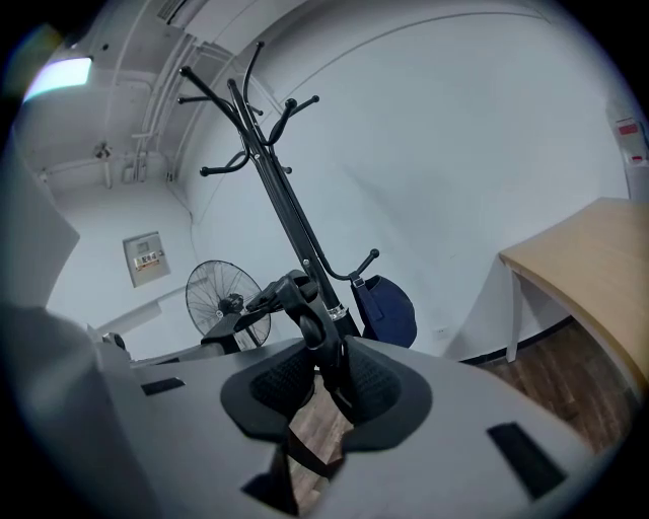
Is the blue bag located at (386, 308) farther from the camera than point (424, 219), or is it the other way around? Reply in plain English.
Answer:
Of the blue bag located at (386, 308) and point (424, 219), the one with the larger depth is point (424, 219).
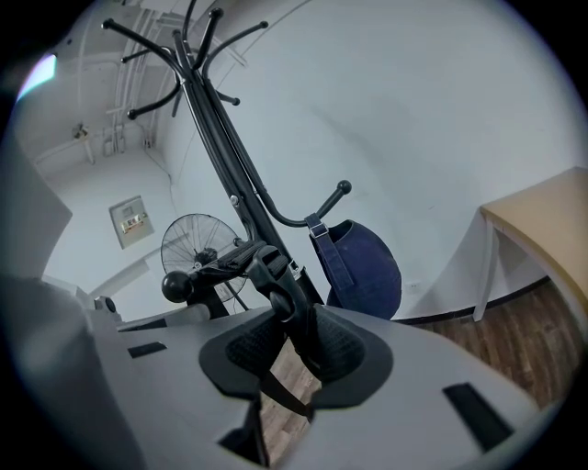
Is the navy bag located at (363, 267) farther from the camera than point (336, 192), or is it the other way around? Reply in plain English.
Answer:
Of the navy bag located at (363, 267) and point (336, 192), the one with the larger depth is point (336, 192).
